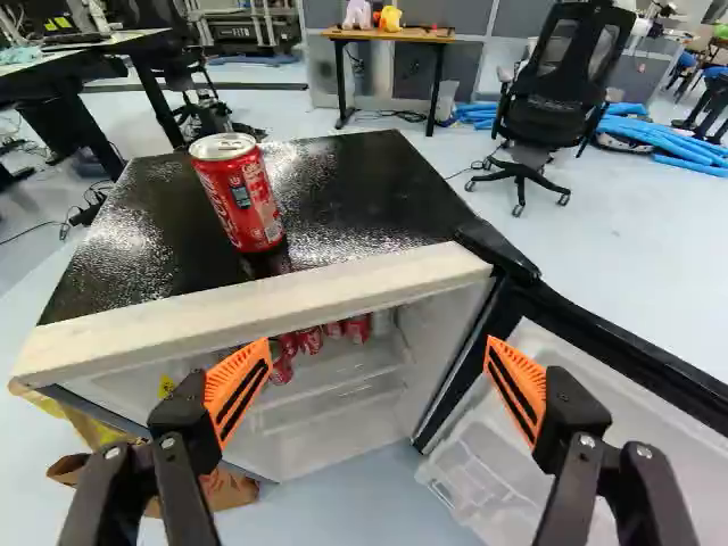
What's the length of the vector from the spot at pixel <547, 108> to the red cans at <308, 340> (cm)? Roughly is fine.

178 centimetres.

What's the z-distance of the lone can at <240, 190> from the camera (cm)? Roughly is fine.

24 centimetres.

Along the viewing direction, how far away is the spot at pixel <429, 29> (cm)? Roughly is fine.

228 centimetres.

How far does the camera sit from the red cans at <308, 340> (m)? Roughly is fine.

0.60 metres.

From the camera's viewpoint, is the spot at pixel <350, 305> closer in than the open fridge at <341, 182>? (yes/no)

Yes.

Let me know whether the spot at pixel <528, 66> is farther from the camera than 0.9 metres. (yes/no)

Yes.

